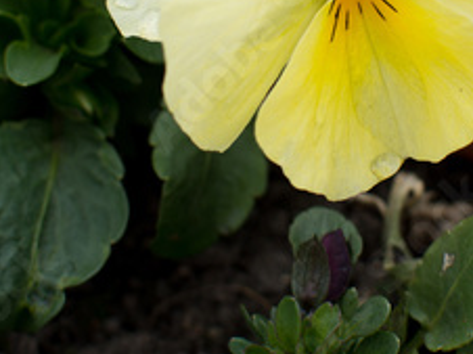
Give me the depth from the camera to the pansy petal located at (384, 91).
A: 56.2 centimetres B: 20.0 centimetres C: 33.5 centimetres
B: 20.0 centimetres
